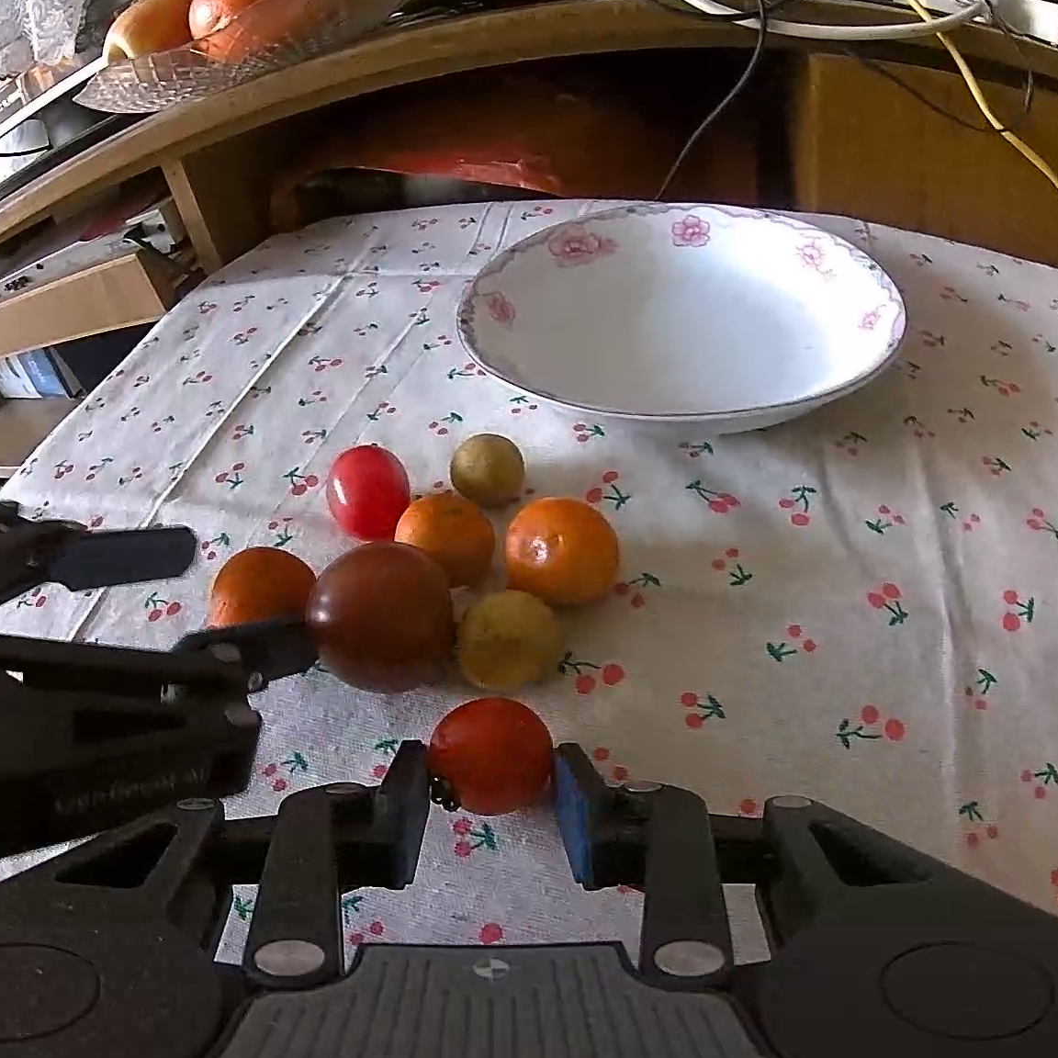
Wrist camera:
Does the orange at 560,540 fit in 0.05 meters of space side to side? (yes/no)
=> yes
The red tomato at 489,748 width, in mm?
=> approx. 25 millimeters
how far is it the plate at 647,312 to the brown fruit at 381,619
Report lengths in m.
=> approx. 0.198 meters
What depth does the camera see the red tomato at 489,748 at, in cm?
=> approx. 14.4 centimeters
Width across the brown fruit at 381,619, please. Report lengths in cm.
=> approx. 3.8 centimeters
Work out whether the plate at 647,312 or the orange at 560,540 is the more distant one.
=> the plate
